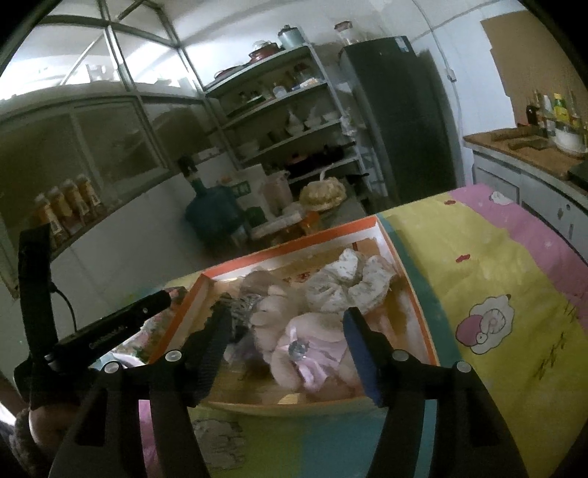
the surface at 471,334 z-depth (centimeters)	12.7
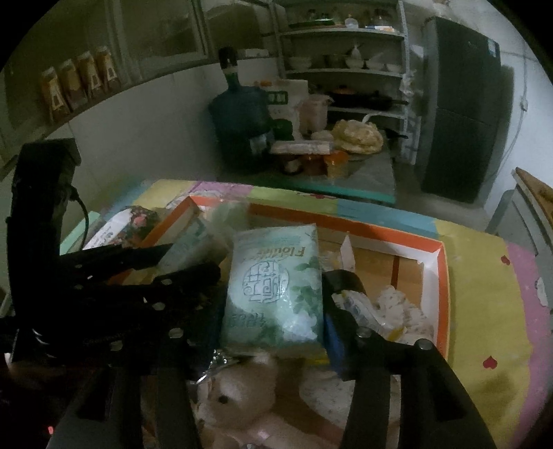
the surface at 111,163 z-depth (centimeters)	48.1
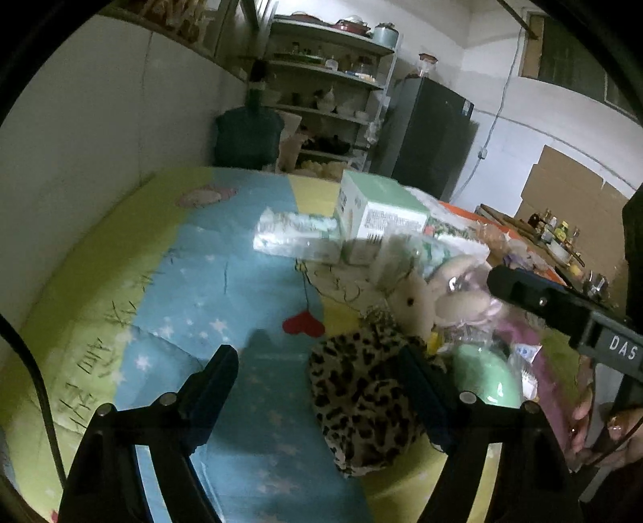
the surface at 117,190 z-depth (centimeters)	23.3
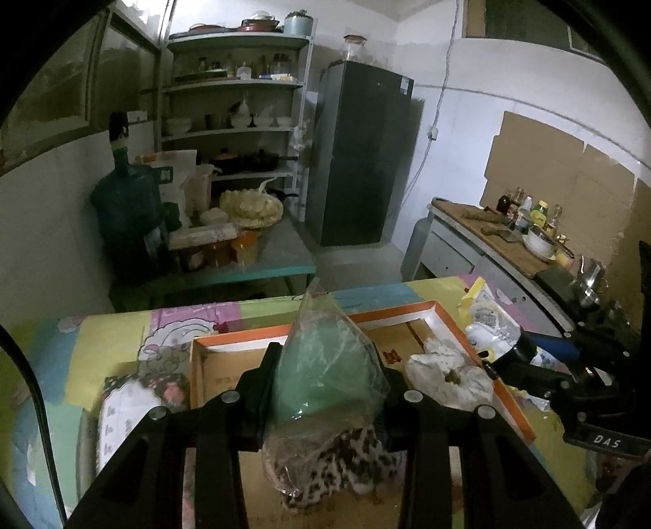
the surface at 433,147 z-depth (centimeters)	153.8
